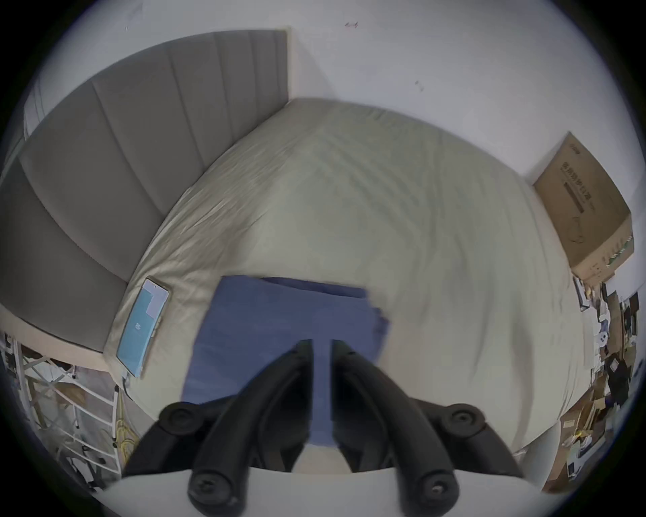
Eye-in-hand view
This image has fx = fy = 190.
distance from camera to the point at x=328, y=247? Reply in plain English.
The point at x=328, y=247 sits 30.3 centimeters from the camera.
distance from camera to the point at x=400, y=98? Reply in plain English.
The z-distance from the camera to the point at x=400, y=98 is 61.6 centimeters.
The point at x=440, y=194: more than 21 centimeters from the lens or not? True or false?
true
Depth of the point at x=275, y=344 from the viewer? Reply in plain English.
The distance from the camera to the point at x=275, y=344 is 22.8 centimeters.
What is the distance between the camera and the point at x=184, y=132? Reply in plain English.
The estimated depth of the point at x=184, y=132 from the camera is 28.2 centimeters.
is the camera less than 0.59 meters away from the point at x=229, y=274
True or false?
true
